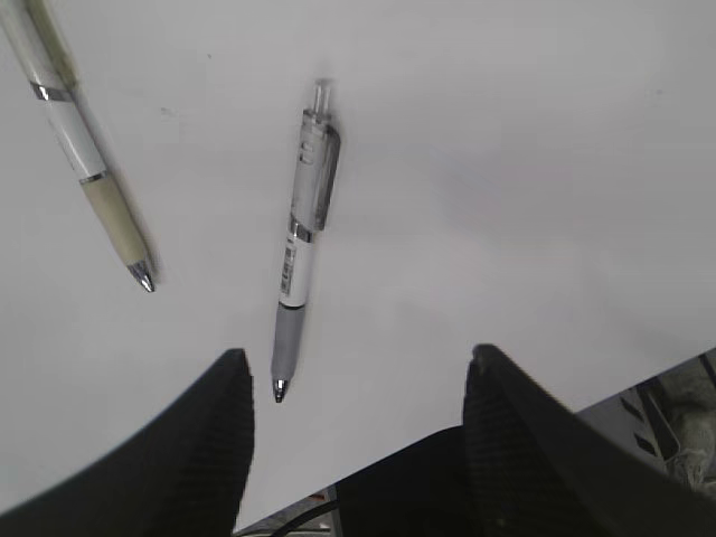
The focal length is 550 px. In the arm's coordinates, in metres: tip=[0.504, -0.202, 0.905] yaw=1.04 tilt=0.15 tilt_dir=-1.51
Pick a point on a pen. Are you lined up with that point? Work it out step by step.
Pen: pixel (319, 145)
Spot straight below the gripper: (385, 172)
Gap right in the image ~ -0.025 m
Gap up in the image ~ 0.013 m
Image right, in the arm's axes = (cos(yaw), sin(yaw)) = (cos(1.04), sin(1.04)) = (0.506, 0.862)
Image up, in the arm's axes = (-sin(yaw), cos(yaw)) = (-0.862, 0.506)
Move = gap right * image right + gap up * image up = -0.025 * (0.506, 0.862) + 0.013 * (-0.862, 0.506) = (-0.024, -0.015) m
Target = tip + move = (0.504, -0.202) + (-0.024, -0.015) = (0.480, -0.217) m
Length of the move = sqrt((-0.024)**2 + (-0.015)**2) = 0.028 m
Lined up (within 0.02 m)? 0.028 >= 0.02, so no
